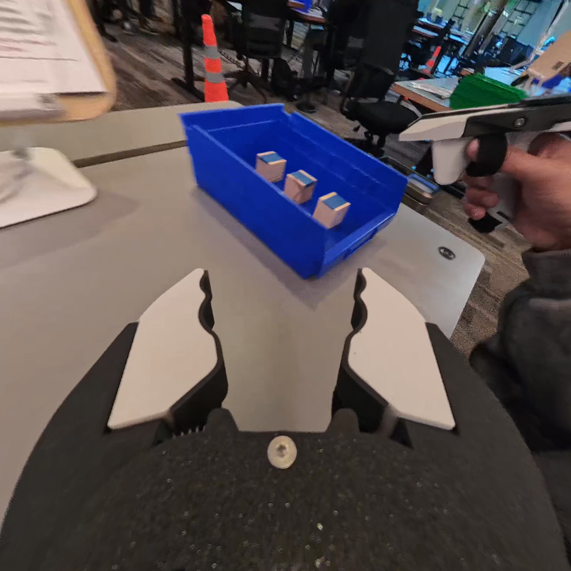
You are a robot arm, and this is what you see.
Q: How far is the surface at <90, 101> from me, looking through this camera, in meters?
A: Roughly 0.265 m
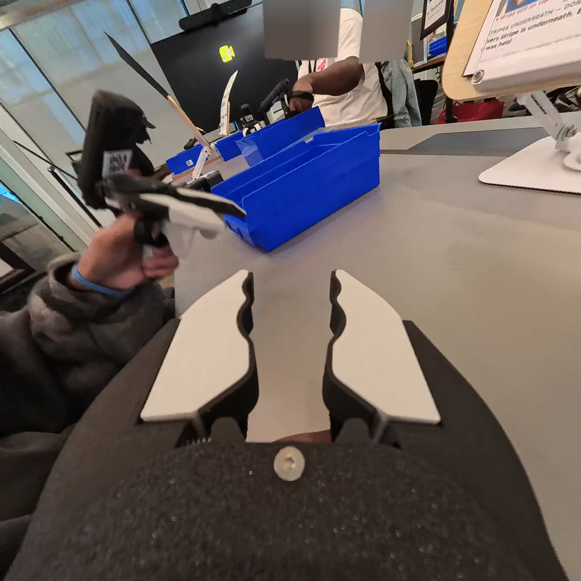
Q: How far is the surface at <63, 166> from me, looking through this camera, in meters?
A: Roughly 4.028 m
